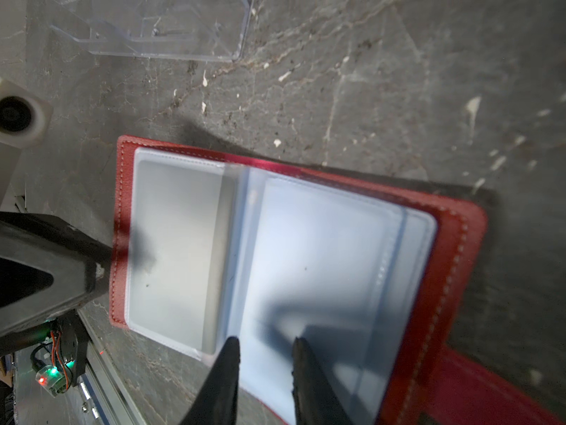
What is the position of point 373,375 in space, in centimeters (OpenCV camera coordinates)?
(2.9, 5.0, 8.0)

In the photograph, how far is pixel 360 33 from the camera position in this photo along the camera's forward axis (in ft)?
0.280

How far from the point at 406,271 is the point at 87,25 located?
0.316 m

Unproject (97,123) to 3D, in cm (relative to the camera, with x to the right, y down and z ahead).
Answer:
(-17.3, -7.7, 20.9)

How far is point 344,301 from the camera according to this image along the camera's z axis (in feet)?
0.272

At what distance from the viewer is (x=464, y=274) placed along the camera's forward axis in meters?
0.072

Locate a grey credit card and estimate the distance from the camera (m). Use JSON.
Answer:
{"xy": [177, 249], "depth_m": 0.112}

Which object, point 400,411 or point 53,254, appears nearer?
point 400,411

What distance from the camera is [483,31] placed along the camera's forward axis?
69 mm

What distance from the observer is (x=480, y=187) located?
0.232ft

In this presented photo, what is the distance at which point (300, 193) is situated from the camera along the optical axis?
8.9 centimetres

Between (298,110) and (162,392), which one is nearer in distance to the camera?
(298,110)

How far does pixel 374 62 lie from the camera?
8.3 centimetres

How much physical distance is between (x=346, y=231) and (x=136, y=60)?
0.190 metres

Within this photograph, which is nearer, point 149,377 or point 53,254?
point 53,254

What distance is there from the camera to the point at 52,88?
0.915 ft

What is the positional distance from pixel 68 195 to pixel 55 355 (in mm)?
179

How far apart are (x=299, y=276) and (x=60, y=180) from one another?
347mm
